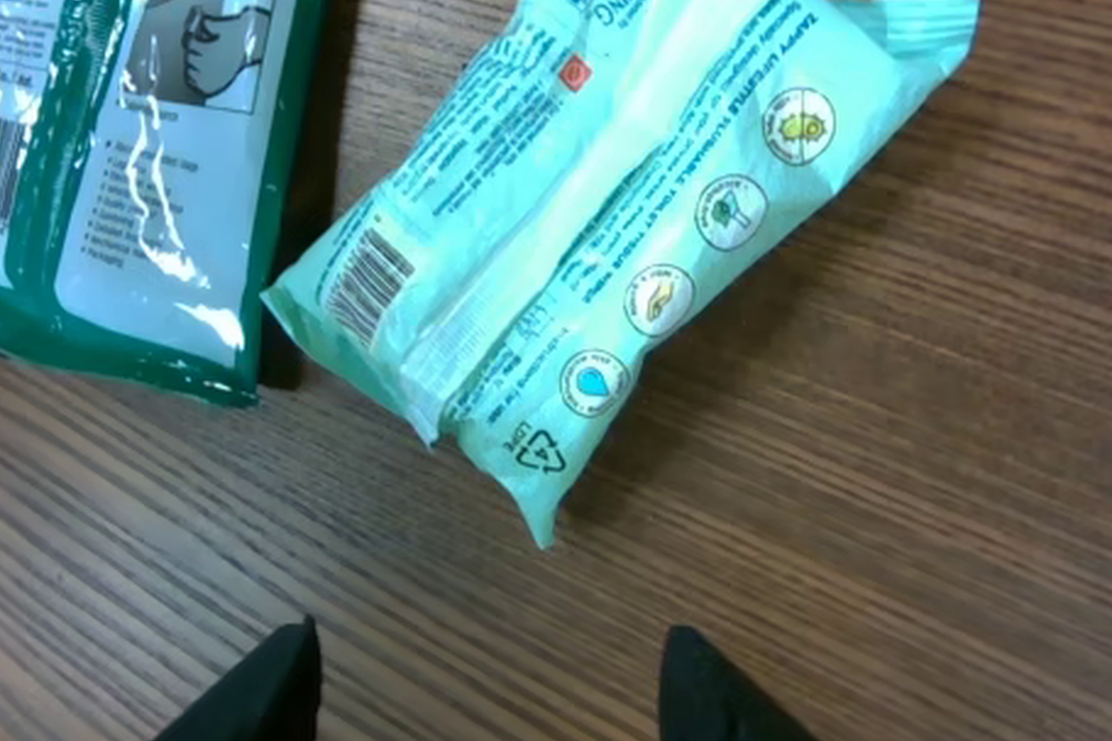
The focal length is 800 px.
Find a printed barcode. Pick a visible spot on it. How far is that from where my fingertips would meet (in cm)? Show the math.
Where the fingertips would meet: at (486, 664), depth ~ 9.5 cm
Printed barcode: at (380, 267), depth ~ 15.8 cm
Ahead = object depth - fingertip depth = 15.8 - 9.5 = 6.3 cm
Right of the fingertips ~ -2.1 cm
Down from the fingertips ~ -5.6 cm
Total distance = sqrt(ahead**2 + right**2 + down**2) = sqrt(6.3**2 + (-2.1)**2 + (-5.6)**2) = 8.7 cm
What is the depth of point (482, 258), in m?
0.150
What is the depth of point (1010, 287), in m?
0.145
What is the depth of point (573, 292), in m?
0.144
